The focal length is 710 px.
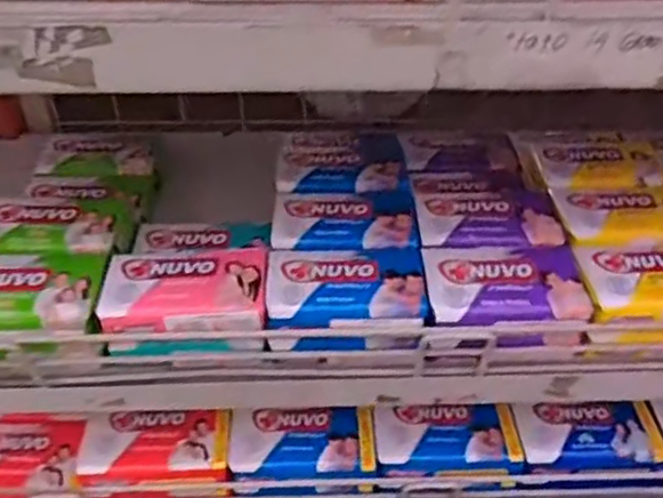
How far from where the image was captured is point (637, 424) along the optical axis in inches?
18.68

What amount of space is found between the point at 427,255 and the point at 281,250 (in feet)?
0.264

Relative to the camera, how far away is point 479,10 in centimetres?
25.3

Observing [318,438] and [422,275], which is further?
[318,438]

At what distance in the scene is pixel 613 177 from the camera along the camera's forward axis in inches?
17.30

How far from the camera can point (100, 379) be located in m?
0.384

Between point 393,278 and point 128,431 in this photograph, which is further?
point 128,431

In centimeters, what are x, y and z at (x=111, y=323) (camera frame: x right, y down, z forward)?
(-11.0, 3.7, 35.3)

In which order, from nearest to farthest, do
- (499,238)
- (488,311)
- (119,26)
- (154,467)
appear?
(119,26) → (488,311) → (499,238) → (154,467)

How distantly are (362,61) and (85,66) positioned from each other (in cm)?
10.3

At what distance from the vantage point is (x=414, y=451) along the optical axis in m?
0.458

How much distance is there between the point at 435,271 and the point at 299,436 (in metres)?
0.158

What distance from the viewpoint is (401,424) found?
1.535 ft

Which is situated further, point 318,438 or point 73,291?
point 318,438

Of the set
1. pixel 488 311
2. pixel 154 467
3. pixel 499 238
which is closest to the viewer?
pixel 488 311

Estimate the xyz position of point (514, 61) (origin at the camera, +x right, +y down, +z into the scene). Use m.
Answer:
(0.068, -0.070, 0.265)

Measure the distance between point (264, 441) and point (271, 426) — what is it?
0.011 metres

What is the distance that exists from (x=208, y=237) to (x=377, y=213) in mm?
103

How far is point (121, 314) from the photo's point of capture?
13.88 inches

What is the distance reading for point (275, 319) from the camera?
35.9cm

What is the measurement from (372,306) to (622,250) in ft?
0.473

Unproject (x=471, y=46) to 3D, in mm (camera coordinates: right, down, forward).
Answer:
(52, -74, 260)

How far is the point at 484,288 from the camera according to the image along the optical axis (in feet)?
1.199
